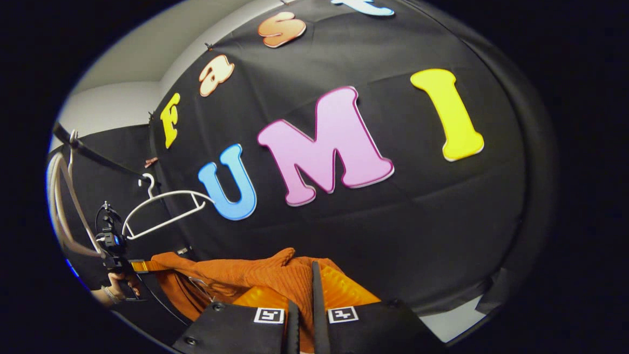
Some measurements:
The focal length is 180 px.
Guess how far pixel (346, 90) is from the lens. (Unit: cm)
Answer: 41.3 centimeters
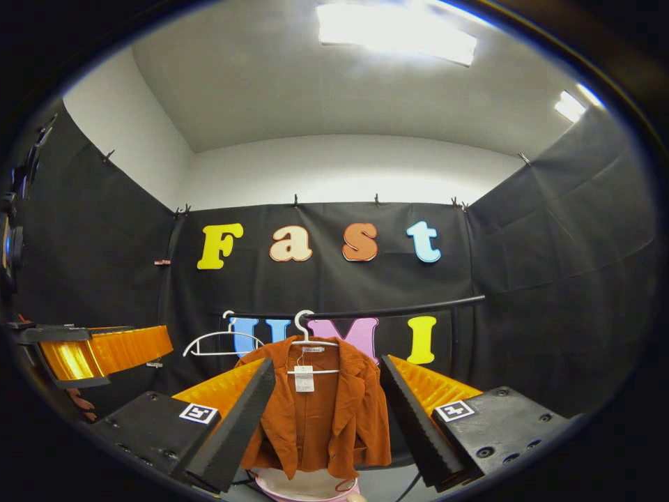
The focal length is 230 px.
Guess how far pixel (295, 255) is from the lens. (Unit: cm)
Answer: 116.9 centimeters
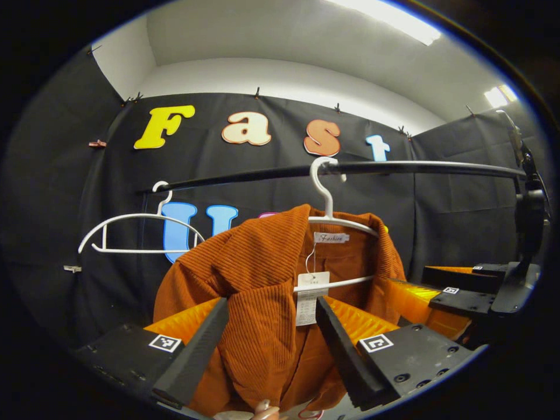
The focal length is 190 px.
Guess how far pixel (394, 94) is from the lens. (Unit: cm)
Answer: 156.6 centimeters
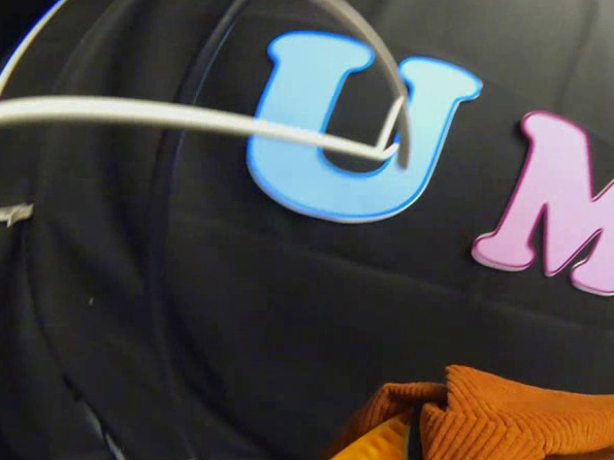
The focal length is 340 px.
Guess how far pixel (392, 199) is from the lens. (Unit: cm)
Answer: 45.2 centimeters
